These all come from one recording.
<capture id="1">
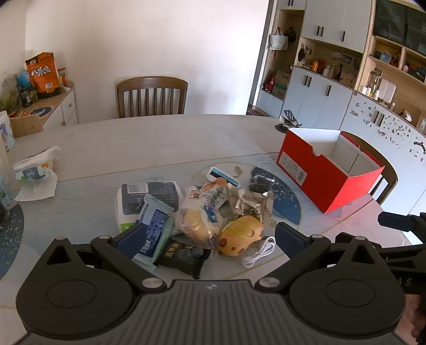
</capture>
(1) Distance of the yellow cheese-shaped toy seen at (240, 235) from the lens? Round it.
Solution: 28 cm
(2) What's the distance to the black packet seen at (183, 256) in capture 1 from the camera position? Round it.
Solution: 25 cm
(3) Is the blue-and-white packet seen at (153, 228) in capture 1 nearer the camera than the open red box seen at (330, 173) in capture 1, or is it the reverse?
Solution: the blue-and-white packet
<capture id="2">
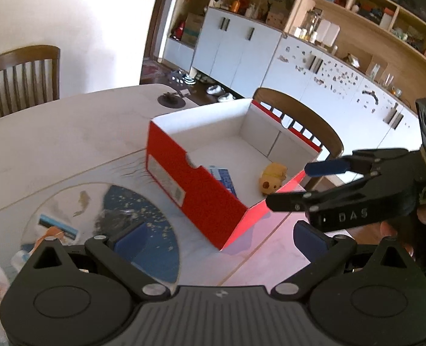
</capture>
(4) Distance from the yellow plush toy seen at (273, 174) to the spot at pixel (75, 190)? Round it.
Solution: 37 cm
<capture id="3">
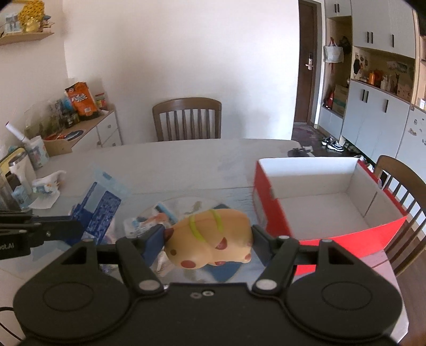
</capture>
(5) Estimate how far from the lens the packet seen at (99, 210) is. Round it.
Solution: 18 cm
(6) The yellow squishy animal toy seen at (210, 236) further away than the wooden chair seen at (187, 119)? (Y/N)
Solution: N
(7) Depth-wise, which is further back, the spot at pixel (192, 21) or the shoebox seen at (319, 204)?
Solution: the spot at pixel (192, 21)
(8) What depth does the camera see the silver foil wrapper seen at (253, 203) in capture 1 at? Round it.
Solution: 34 cm
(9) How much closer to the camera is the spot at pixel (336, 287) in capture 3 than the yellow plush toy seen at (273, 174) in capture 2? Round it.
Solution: 39 cm
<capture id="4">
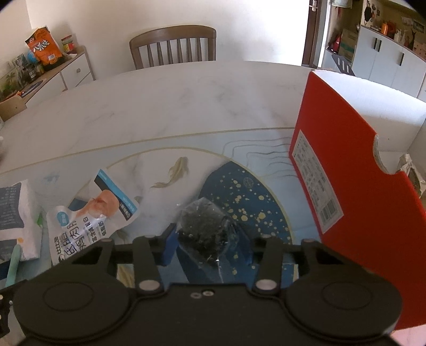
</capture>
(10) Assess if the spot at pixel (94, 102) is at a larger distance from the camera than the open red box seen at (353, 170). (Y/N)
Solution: Y
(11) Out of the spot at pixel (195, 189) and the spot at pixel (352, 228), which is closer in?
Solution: the spot at pixel (352, 228)
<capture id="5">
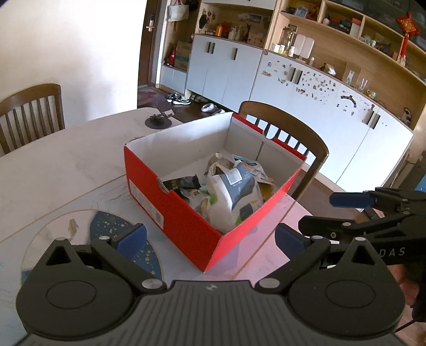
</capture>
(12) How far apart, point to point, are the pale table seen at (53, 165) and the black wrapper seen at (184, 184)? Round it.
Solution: 33 cm
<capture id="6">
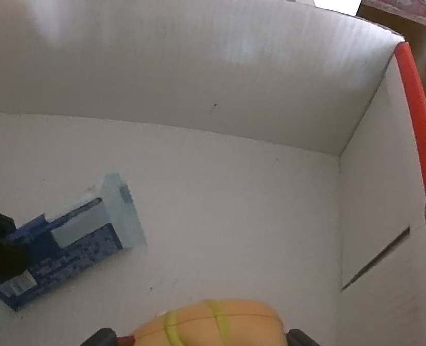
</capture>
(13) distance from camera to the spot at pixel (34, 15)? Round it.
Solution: 20 cm
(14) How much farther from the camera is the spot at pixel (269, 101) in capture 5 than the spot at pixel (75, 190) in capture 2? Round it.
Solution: 156 cm
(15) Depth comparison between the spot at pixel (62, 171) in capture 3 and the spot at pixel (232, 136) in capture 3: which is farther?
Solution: the spot at pixel (232, 136) in capture 3
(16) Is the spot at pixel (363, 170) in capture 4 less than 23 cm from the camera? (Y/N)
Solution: Y
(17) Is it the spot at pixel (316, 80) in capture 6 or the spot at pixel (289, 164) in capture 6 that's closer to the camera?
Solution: the spot at pixel (316, 80) in capture 6
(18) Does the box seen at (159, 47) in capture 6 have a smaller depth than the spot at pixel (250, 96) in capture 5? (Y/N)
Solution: Y
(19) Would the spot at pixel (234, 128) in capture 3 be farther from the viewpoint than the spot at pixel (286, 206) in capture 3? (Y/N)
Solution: Y
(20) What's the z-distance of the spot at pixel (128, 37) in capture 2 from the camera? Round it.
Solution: 109 cm
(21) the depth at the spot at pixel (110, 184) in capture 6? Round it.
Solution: 19 cm
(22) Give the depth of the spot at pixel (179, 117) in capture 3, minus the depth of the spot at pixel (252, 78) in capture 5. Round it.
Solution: -60 cm
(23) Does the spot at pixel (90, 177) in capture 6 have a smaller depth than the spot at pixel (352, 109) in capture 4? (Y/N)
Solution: N
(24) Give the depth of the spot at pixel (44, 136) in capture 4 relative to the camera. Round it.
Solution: 30 cm
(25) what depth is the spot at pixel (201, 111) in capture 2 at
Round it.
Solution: 42 cm
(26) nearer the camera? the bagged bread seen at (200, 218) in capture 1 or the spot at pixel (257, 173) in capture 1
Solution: the bagged bread seen at (200, 218) in capture 1
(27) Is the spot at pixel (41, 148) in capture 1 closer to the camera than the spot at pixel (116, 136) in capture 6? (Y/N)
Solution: N
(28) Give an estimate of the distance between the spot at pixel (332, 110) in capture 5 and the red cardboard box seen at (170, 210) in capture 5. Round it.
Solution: 182 cm
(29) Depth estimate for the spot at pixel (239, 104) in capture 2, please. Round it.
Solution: 50 cm
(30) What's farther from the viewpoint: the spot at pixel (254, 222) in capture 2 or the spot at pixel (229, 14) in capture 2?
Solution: the spot at pixel (229, 14) in capture 2
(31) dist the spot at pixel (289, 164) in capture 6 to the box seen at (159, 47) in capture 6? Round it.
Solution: 12 cm
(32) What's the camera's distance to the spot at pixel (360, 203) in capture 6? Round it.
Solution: 21 cm
